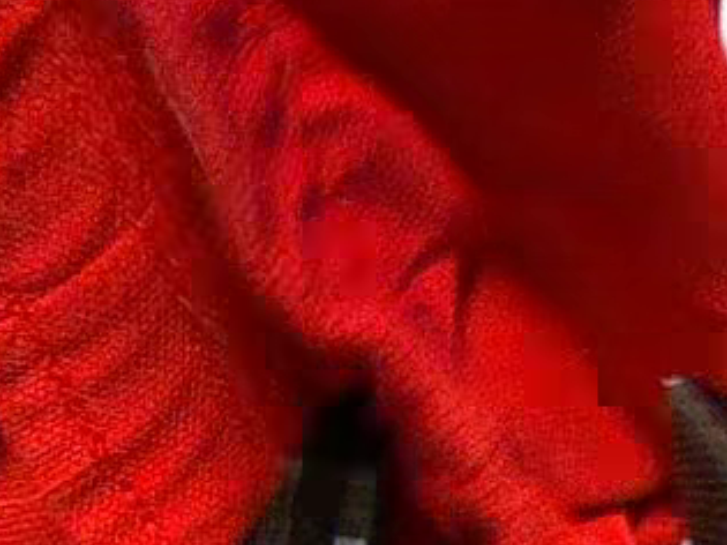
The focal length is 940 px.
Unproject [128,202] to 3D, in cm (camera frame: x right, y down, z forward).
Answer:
(-2.5, -0.7, 10.2)

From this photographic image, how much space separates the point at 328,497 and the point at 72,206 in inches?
1.70

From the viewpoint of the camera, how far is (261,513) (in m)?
0.086

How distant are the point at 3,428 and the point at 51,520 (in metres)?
0.020

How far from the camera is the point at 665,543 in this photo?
0.388 ft

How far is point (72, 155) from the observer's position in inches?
3.92

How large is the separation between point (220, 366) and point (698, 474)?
1.98 inches

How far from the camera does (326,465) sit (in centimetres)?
8.7

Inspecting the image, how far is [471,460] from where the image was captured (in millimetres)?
89

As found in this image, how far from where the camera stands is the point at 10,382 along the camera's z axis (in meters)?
0.099

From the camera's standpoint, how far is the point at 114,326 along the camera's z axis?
0.102m

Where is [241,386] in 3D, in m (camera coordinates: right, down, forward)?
(-0.013, 0.012, 0.100)

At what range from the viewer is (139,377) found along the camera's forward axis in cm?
9.9

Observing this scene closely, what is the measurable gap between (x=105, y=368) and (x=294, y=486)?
1.06 inches

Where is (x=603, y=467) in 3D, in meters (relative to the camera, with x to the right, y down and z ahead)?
(0.030, 0.024, 0.113)

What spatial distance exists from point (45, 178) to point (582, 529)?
0.070 meters

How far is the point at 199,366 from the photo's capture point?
10.0 cm
